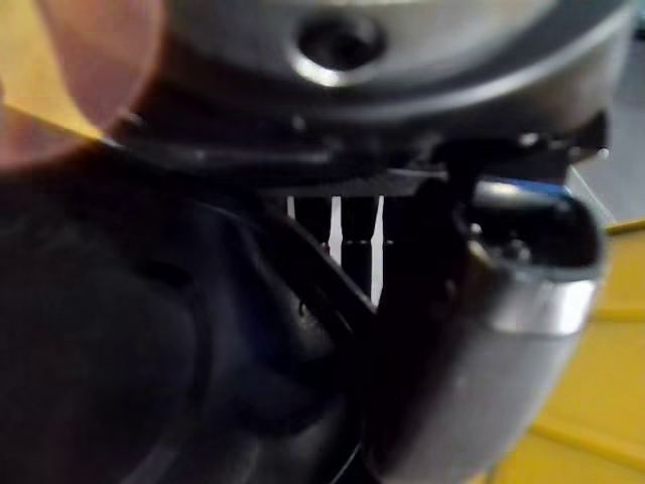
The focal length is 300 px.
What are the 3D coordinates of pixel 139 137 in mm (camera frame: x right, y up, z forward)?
(-37, 23, 55)

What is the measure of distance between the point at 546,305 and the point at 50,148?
0.362 ft

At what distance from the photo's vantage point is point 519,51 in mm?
39

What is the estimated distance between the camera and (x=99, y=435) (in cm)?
8.4

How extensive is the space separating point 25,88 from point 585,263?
0.108 meters

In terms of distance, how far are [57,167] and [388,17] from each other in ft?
0.287

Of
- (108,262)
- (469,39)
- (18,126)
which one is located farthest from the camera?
(108,262)

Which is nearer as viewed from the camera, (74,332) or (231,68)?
(231,68)

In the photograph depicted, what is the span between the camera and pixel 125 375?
9.0 cm

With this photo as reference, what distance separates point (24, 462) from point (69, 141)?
8.0cm

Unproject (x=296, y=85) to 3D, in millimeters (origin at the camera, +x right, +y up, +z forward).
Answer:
(-6, 26, 44)

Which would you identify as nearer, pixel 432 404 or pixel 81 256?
pixel 432 404

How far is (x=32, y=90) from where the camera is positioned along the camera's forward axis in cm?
6.0

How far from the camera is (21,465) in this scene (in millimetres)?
69

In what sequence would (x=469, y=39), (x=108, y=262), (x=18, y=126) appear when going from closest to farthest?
(x=469, y=39) → (x=18, y=126) → (x=108, y=262)

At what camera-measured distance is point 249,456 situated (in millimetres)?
91

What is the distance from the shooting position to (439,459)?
6.0 cm

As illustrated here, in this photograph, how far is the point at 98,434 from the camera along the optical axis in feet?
0.275

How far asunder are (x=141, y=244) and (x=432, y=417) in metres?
0.092

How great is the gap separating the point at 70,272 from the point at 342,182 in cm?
8.1

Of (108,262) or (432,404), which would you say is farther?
(108,262)

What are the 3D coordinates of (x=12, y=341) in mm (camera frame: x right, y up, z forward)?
(-82, -21, 73)

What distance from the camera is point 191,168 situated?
62 millimetres
